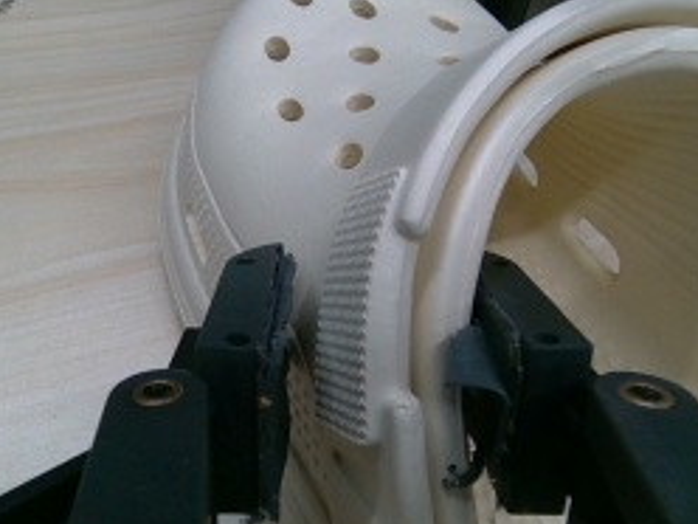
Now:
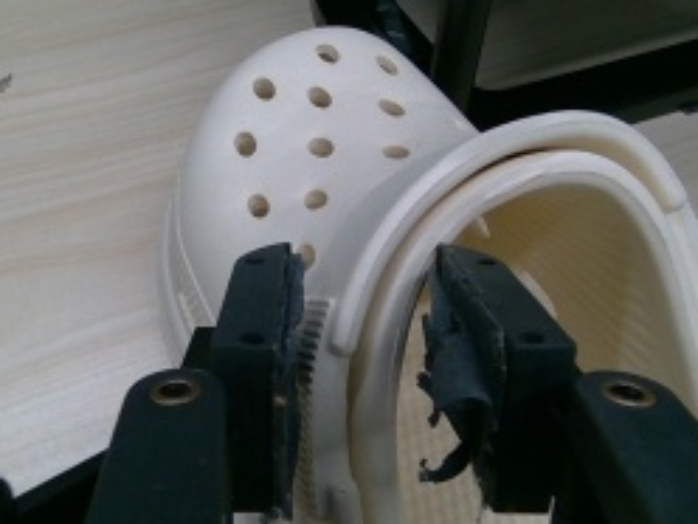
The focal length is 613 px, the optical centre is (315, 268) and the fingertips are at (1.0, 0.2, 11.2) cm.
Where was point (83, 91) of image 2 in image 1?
[91, 19]
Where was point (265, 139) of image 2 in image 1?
[301, 44]
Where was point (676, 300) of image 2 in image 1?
out of view
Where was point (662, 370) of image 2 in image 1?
out of view
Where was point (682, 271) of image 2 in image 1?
out of view
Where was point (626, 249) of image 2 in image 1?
out of view
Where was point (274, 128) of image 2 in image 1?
[311, 34]
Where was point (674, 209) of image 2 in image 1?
out of view
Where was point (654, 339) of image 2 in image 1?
out of view
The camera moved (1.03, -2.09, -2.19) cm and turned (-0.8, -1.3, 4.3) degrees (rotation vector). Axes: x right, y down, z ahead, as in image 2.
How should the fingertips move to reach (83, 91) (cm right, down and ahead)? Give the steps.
Match in image 1: (91, 19)
Lens distortion: small
Without the rotation = (91, 19) rotated by (0.8, 1.3, -4.3) degrees = (87, 28)
Shift in y = 28 - 91 = -63 px
Pixels from centre = 28 - 268 = -240 px
Depth = (focal length * move down - pixels from centre * move ahead) / shift = (613 * (-2.09) - (-240) * (-2.19)) / (-63) = (-1281.17 - 525.6) / (-63) = -1806.77 / (-63) = 28.7 cm
Right of the camera = (x - centre x) * depth / focal length = (83 - 315) * 28.7 / 613 = -10.9 cm
Down from the camera = (y - centre y) * depth / focal length = (91 - 268) * 28.7 / 613 = -8.3 cm
From the fingertips = (right, down, depth) - fingertips = (-10.9, -8.3, 28.7) - (1.0, 0.2, 11.2) = (-11.9, -8.5, 17.5) cm
Would closing now pinch that exact spot? no
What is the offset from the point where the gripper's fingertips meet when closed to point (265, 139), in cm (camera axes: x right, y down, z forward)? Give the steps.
Match in image 1: (301, 44)
Lens distortion: small
Without the rotation = (301, 44) rotated by (0.8, 1.3, -4.3) degrees = (298, 36)
Shift in y = 36 - 139 = -103 px
Pixels from centre = 36 - 268 = -232 px
Depth = (focal length * move down - pixels from centre * move ahead) / shift = (613 * (-2.09) - (-232) * (-2.19)) / (-103) = (-1281.17 - 508.08) / (-103) = -1789.25 / (-103) = 17.4 cm
Right of the camera = (x - centre x) * depth / focal length = (265 - 315) * 17.4 / 613 = -1.4 cm
Down from the camera = (y - centre y) * depth / focal length = (139 - 268) * 17.4 / 613 = -3.7 cm
From the fingertips = (right, down, depth) - fingertips = (-1.4, -3.7, 17.4) - (1.0, 0.2, 11.2) = (-2.4, -3.9, 6.2) cm
Would closing now pinch that exact spot? no
